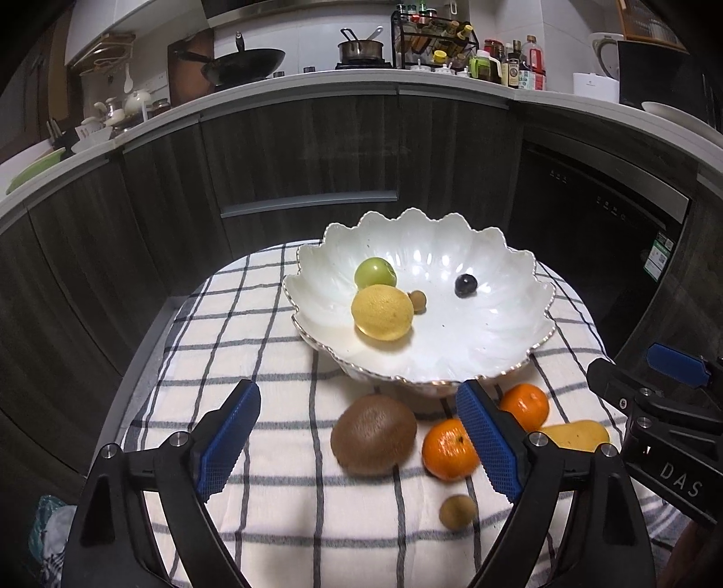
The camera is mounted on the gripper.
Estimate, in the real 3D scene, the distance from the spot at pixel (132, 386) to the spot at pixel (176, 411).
84.7 cm
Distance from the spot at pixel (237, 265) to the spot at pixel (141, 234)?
78.3 cm
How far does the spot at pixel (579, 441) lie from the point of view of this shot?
15.0 cm
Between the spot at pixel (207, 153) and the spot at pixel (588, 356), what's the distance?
101.5 cm
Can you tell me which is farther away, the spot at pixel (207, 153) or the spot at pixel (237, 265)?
the spot at pixel (207, 153)
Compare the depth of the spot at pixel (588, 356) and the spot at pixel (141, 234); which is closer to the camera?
the spot at pixel (588, 356)
